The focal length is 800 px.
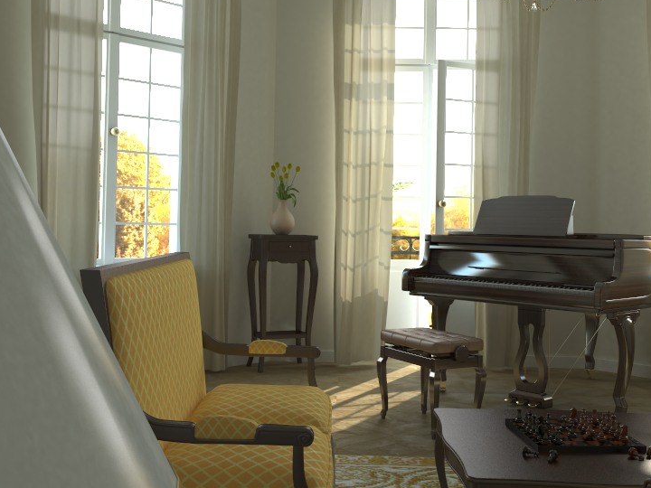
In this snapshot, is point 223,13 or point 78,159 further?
point 223,13

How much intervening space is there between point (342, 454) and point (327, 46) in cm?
397

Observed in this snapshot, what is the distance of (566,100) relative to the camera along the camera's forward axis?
7.04m

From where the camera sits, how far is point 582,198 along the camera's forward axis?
23.1ft

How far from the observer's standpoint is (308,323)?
6739 millimetres

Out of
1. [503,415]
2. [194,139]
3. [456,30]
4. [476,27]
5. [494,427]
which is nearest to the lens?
[494,427]

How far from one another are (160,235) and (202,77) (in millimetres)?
1363

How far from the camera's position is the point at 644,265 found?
5.03m

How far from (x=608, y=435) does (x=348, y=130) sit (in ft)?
14.6

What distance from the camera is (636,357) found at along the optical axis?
6788mm

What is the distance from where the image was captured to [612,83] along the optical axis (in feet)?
22.6

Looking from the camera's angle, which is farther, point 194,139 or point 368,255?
point 368,255

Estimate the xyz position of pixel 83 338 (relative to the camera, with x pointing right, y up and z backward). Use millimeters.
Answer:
(-82, -32, -274)

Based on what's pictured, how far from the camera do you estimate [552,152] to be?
7048 mm

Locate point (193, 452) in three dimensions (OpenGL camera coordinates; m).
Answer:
(-0.37, -0.58, -2.26)

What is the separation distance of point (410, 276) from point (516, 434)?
289 centimetres

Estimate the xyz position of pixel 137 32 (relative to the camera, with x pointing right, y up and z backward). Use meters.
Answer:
(-1.52, 1.71, -6.42)

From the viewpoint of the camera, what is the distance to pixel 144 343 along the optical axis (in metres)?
2.30

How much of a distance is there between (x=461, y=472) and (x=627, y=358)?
271cm

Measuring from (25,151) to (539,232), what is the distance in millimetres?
3538

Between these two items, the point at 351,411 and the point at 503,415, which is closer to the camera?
the point at 503,415

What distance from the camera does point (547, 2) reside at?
7.01 metres

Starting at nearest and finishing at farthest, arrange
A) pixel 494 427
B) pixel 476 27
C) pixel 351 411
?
pixel 494 427
pixel 351 411
pixel 476 27
